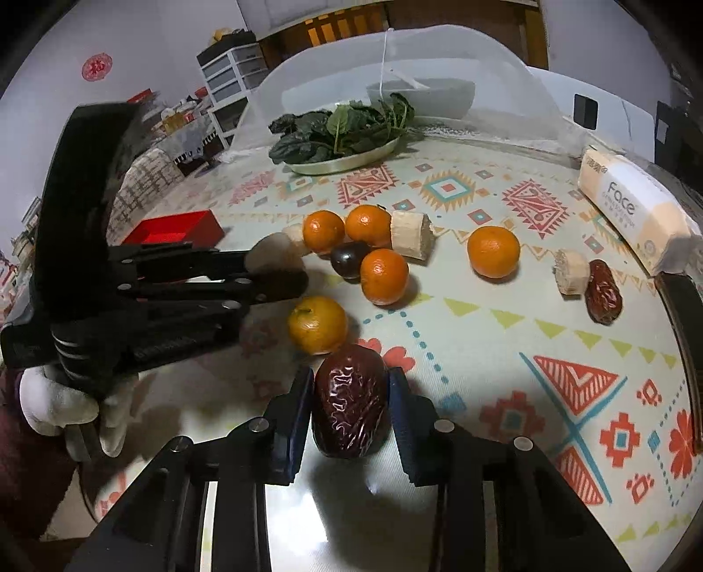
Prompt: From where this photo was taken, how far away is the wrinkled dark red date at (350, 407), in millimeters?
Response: The wrinkled dark red date at (350, 407) sits about 102 mm away.

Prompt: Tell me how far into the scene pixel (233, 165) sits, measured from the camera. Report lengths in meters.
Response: Pixel (233, 165) sits about 0.480 m away.

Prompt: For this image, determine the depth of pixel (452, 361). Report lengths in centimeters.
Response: Roughly 13.8 cm from the viewpoint.

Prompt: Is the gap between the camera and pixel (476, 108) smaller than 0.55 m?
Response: yep

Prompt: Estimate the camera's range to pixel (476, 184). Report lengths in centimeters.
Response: Maybe 23.9 cm.

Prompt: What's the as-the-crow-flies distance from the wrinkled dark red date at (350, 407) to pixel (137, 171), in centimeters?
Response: Straight line: 93.6 cm.

